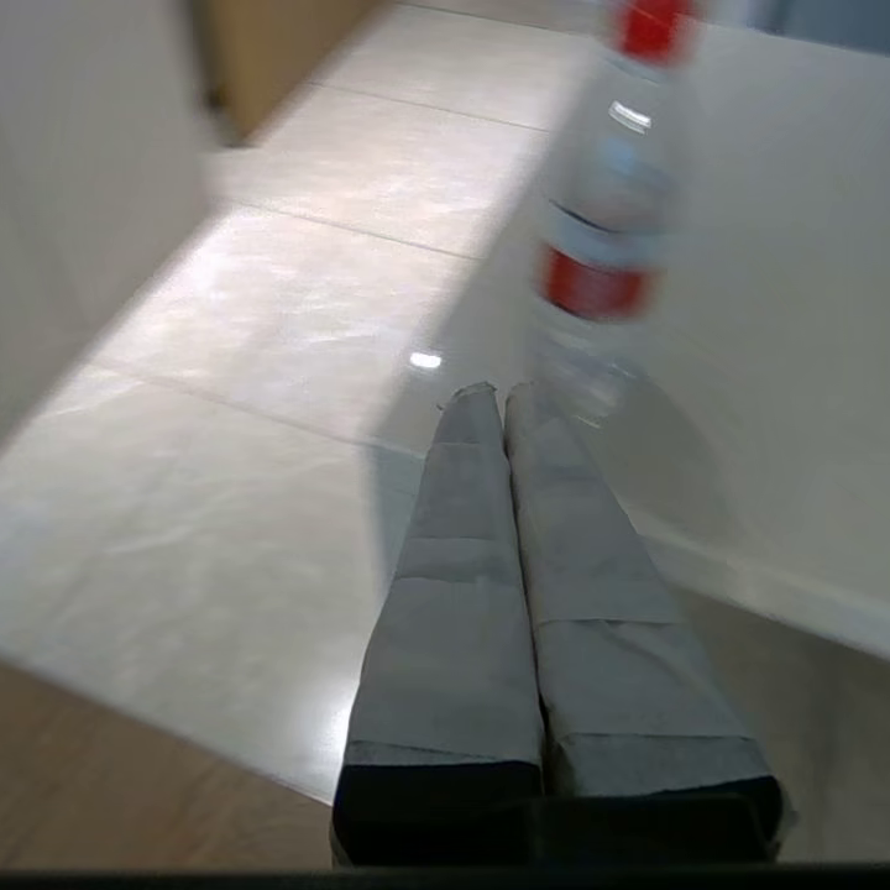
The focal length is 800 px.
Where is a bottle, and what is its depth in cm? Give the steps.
Position in the image: (619, 165)
Endpoints: (547, 189), (673, 219)
Size in the image = sqrt((673 - 547)**2 + (219 - 189)**2) = 130 px
Physical size ~ 6.2 cm
Depth = focal length * physical size / size in the image = 800 * 6.2 / 130 = 38.2 cm
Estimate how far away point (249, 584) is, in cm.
143.9
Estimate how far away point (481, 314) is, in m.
0.510
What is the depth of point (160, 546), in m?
1.488
